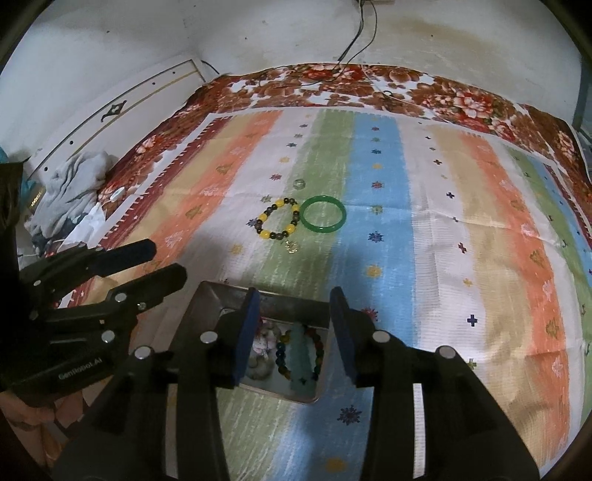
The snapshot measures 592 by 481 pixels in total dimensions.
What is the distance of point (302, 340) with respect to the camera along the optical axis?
233mm

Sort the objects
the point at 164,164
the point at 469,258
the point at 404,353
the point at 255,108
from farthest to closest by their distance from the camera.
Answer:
the point at 255,108 > the point at 164,164 > the point at 469,258 > the point at 404,353

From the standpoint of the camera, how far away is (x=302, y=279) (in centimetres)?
28.7

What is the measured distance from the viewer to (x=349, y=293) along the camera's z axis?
0.266 meters

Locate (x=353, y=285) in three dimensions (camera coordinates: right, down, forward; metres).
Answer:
(0.071, 0.057, 0.272)

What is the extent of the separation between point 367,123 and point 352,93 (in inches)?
10.55

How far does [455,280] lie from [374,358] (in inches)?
10.21

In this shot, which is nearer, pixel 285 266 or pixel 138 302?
pixel 138 302

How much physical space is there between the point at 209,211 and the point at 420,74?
0.951 metres

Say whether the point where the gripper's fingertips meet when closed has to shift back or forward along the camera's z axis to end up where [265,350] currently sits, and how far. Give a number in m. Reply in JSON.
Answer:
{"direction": "forward", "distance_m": 0.102}

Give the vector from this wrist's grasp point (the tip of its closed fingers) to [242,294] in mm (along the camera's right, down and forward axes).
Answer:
(-56, 20, 98)

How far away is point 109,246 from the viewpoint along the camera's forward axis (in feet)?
1.179

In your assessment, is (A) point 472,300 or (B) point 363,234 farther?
(B) point 363,234

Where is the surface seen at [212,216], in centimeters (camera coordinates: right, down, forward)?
(-14.7, -4.0, 38.2)

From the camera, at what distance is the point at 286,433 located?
0.167 m

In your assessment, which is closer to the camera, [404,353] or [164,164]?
[404,353]

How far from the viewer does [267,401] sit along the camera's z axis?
0.634 feet

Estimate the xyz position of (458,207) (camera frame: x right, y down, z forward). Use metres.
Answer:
(0.288, -0.057, 0.325)

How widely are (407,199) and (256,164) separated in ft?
1.028

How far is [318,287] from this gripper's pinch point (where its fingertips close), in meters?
0.153

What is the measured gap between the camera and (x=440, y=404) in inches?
1.80

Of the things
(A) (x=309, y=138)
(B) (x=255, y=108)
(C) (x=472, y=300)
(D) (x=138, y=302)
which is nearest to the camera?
(D) (x=138, y=302)

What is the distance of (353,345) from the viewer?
0.248 feet

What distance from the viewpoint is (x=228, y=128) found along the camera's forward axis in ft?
2.056

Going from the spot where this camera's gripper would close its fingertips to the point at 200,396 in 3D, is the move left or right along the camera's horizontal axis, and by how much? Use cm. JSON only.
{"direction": "left", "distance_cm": 2.8}

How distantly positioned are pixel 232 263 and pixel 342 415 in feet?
0.792

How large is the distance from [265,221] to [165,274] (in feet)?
0.815
